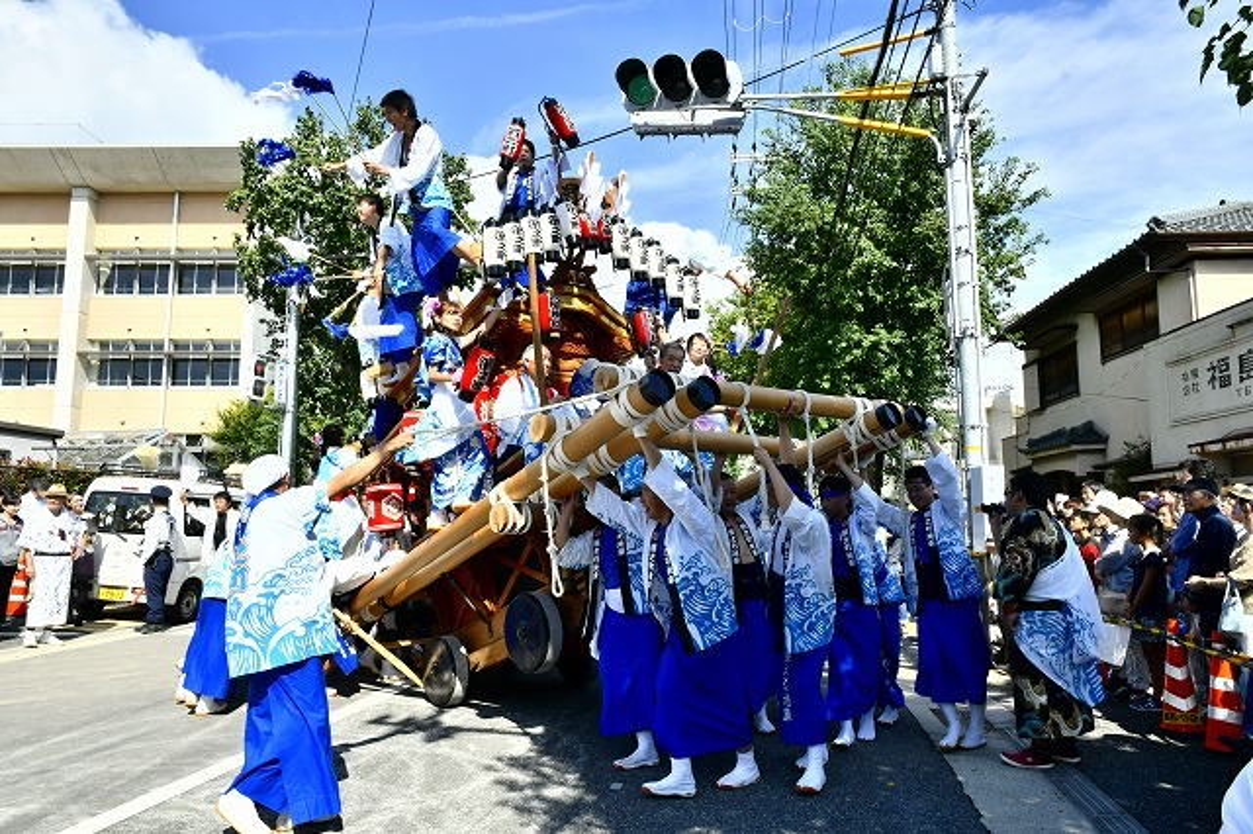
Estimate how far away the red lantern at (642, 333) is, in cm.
758.6
